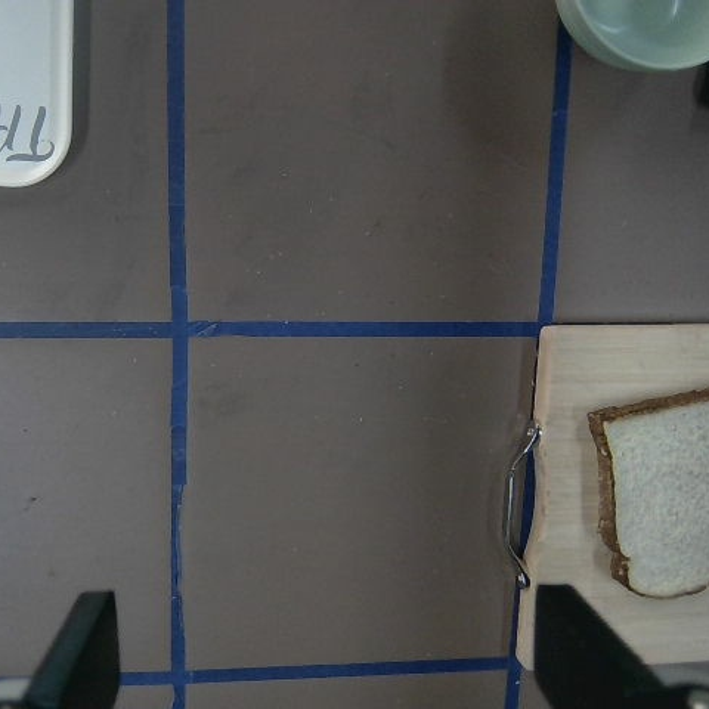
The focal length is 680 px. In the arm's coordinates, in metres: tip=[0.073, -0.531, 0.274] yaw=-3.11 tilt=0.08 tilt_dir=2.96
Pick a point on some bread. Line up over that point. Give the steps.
Bread: at (669, 449)
Where the gripper would land: (257, 397)
Gap right in the picture ~ 0.267 m
Gap up in the picture ~ -0.040 m
Picture right, in the arm's axes = (cos(yaw), sin(yaw)) = (cos(-3.11), sin(-3.11)) = (-1.000, -0.032)
Picture up, in the arm's axes = (-sin(yaw), cos(yaw)) = (0.032, -1.000)
Move = gap right * picture right + gap up * picture up = 0.267 * (-1.000, -0.032) + (-0.040) * (0.032, -1.000) = (-0.268, 0.031) m
New position = tip + move = (0.073, -0.531) + (-0.268, 0.031) = (-0.195, -0.500) m
Distance to move = sqrt((-0.268)**2 + 0.031**2) = 0.270 m
Lined up to begin with (within 0.02 m)? 0.270 >= 0.02, so no
